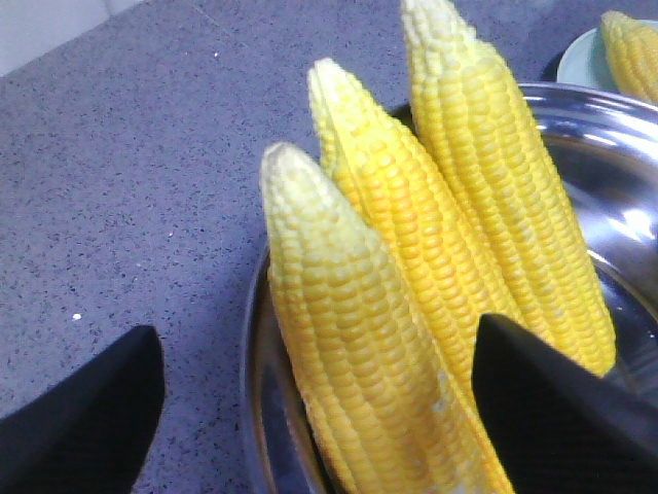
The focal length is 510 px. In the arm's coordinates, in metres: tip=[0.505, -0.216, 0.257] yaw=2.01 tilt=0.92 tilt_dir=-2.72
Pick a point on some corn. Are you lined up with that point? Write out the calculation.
Corn: pixel (396, 427)
Where the gripper would land if lowered straight down: (307, 391)
Offset right in the image: about 0.026 m
Offset up in the image: about -0.010 m
Image right, in the arm's axes = (cos(yaw), sin(yaw)) = (cos(2.01), sin(2.01)) = (-0.425, 0.905)
Image up, in the arm's axes = (-sin(yaw), cos(yaw)) = (-0.905, -0.425)
Move = offset right * image right + offset up * image up = 0.026 * (-0.425, 0.905) + (-0.010) * (-0.905, -0.425) = (-0.002, 0.028) m
Target = tip + move = (0.505, -0.216) + (-0.002, 0.028) = (0.503, -0.188) m
Length of the move = sqrt((-0.002)^2 + 0.028^2) = 0.028 m
Lined up (within 0.02 m)? 0.028 >= 0.02, so no
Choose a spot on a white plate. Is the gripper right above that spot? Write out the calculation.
White plate: pixel (583, 66)
Where the gripper would land if lowered straight down: (307, 391)
Offset right in the image: about 0.226 m
Offset up in the image: about 0.289 m
Image right, in the arm's axes = (cos(yaw), sin(yaw)) = (cos(2.01), sin(2.01)) = (-0.425, 0.905)
Image up, in the arm's axes = (-sin(yaw), cos(yaw)) = (-0.905, -0.425)
Move = offset right * image right + offset up * image up = 0.226 * (-0.425, 0.905) + 0.289 * (-0.905, -0.425) = (-0.358, 0.082) m
Target = tip + move = (0.505, -0.216) + (-0.358, 0.082) = (0.147, -0.134) m
Length of the move = sqrt((-0.358)^2 + 0.082^2) = 0.367 m
Lined up (within 0.02 m)? 0.367 >= 0.02, so no
